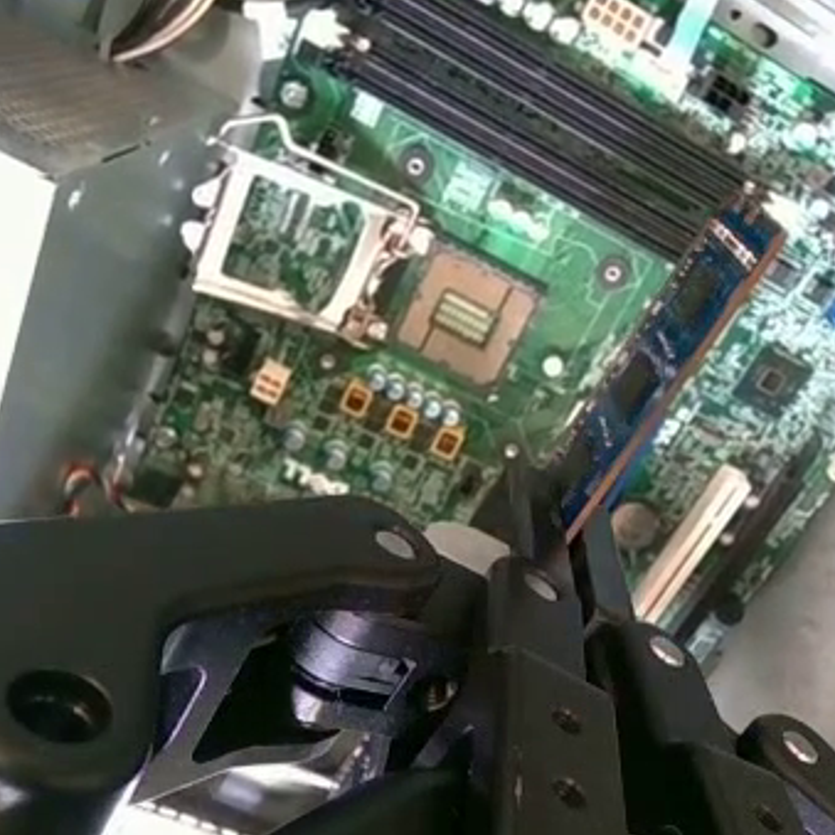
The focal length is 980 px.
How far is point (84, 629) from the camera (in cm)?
7.7
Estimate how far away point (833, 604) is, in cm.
35.6
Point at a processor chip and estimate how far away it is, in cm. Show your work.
Position in the image: (466, 316)
Edges: (415, 291), (516, 342)
Size in the image = sqrt((516 - 415)**2 + (342 - 291)**2) = 113 px
True size ~ 4.0 cm
Depth = focal length * true size / size in the image = 980 * 4.0 / 113 = 34.7 cm
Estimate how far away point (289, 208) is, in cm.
32.7
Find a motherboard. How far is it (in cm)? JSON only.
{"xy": [488, 171], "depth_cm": 32.1}
